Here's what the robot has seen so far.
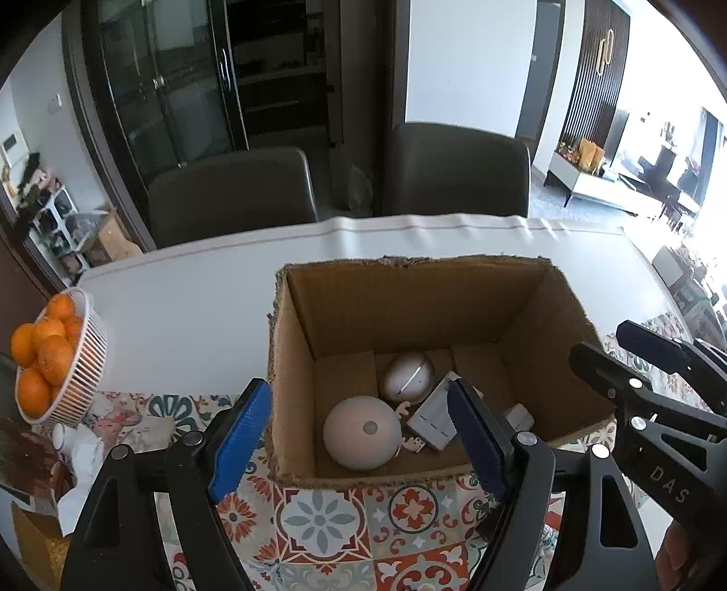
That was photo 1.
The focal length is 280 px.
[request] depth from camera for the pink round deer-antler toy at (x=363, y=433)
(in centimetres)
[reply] 22.2 centimetres
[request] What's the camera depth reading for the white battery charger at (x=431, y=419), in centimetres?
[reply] 24.6 centimetres
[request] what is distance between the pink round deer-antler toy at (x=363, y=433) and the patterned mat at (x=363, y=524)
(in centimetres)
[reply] 10.2 centimetres
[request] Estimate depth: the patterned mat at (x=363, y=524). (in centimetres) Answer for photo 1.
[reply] 20.4 centimetres
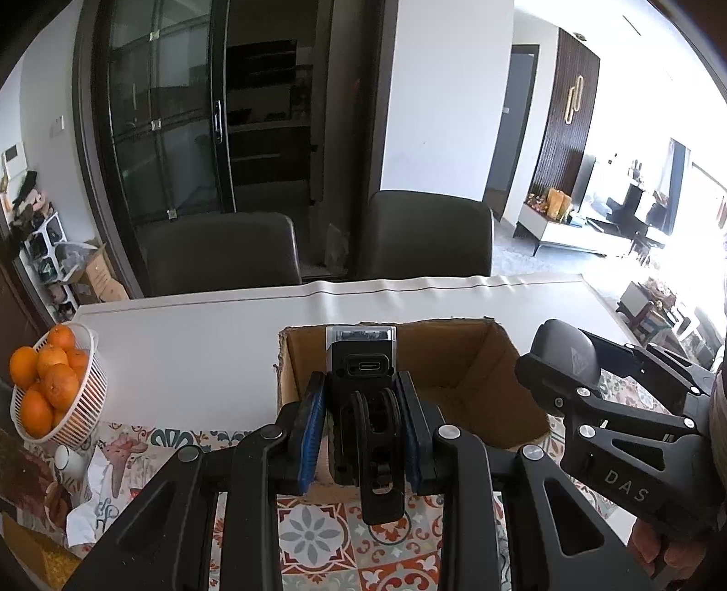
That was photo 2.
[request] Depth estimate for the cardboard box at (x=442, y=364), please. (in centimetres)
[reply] 33.5 centimetres
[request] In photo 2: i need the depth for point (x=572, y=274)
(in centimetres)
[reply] 69.9 centimetres
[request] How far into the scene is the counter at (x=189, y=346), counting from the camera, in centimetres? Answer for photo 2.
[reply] 41.2 centimetres
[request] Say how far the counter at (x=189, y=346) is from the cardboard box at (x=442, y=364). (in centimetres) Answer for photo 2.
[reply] 40.7 centimetres
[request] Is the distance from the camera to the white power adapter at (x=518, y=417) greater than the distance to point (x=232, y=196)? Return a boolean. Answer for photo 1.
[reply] False
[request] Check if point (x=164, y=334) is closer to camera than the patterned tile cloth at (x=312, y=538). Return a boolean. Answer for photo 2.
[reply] False
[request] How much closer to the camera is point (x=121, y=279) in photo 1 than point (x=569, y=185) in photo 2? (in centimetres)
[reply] 182.9 centimetres
